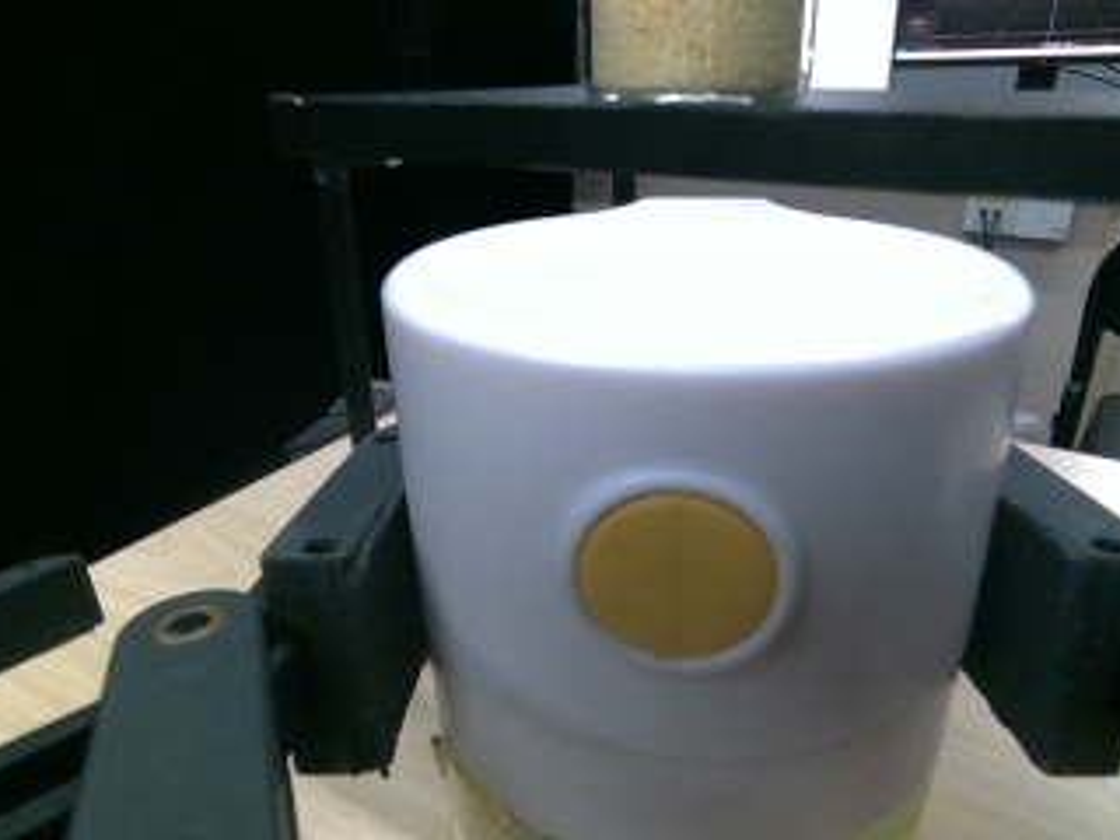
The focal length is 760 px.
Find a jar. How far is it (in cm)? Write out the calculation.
Pixel: (670, 50)
Edge pixels: (582, 50), (810, 50)
Span in pixels = 810 - 582 = 228 px
Physical span ≈ 5.6 cm
Depth = focal length × physical span / span in pixels = 760 × 5.6 / 228 = 18.7 cm
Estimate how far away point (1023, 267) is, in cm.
136.2
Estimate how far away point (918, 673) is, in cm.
7.0
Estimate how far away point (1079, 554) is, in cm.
6.9
